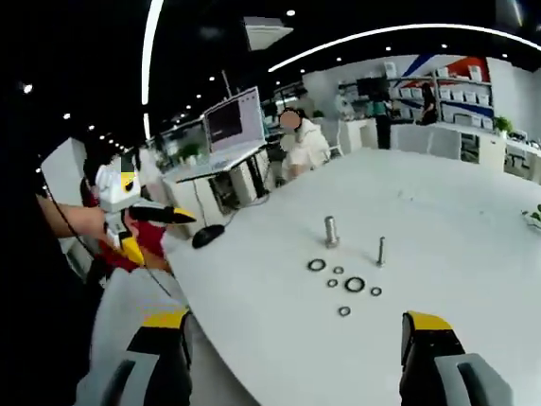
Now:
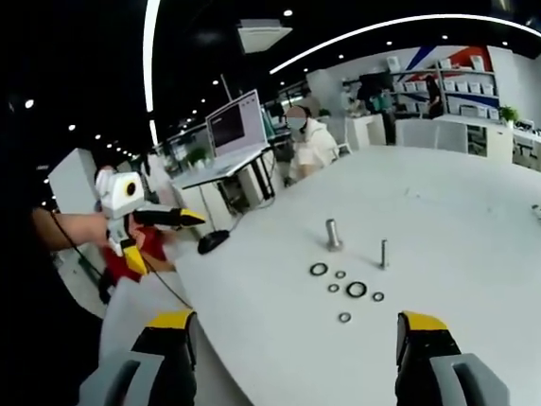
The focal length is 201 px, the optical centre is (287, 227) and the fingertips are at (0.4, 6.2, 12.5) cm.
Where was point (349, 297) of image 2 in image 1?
[348, 292]
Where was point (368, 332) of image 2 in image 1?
[367, 326]
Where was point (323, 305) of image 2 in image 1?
[322, 300]
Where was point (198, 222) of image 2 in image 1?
[189, 221]
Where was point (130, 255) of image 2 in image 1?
[129, 246]
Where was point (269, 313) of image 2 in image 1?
[267, 308]
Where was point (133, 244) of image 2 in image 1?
[130, 236]
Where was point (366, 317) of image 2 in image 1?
[365, 311]
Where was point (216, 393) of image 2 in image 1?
[213, 389]
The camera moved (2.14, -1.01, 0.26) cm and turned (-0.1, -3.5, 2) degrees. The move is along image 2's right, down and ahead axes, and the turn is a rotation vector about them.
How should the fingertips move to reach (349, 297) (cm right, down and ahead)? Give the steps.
Match in image 1: (348, 292)
Lens distortion: too large to triangulate
Depth ~ 29.9 cm
Right of the camera ~ 10.0 cm
Down from the camera ~ 11.2 cm
Offset = (right, down, depth) - fingertips = (10.0, 11.2, 29.9) - (0.4, 6.2, 12.5) = (9.6, 5.0, 17.4) cm
Between the fingers? no
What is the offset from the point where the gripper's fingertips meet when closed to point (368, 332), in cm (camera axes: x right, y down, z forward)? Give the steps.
Match in image 1: (367, 326)
Lens distortion: large, but it mostly cancels out here
Corrected for the turn = (367, 326) rotated by (0.1, 3.5, -2) degrees = (385, 325)
Parallax in x = 385 - 368 = 17 px
Pixels from centre = 385 - 287 = 98 px
Depth = (focal length * move right - pixels from centre * move ahead) / parallax = (201 * 2.14 - 98 * 0.26) / 17 = (430.14 - 25.48) / 17 = 404.66 / 17 = 23.8 cm
Right of the camera ~ 11.4 cm
Down from the camera ~ 14.7 cm
Offset = (right, down, depth) - fingertips = (11.4, 14.7, 23.8) - (0.4, 6.2, 12.5) = (11.0, 8.5, 11.3) cm
Between the fingers? no
